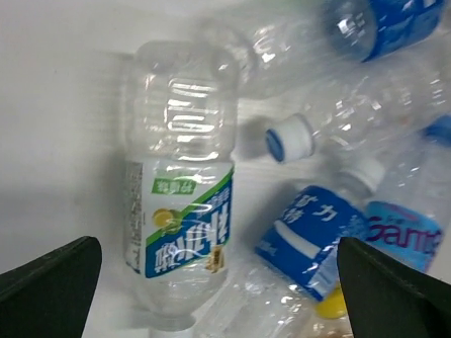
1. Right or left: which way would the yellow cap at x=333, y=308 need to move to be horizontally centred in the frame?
left
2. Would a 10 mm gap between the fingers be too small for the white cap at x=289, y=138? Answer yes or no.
yes
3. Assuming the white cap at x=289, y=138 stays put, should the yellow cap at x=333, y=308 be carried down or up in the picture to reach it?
up
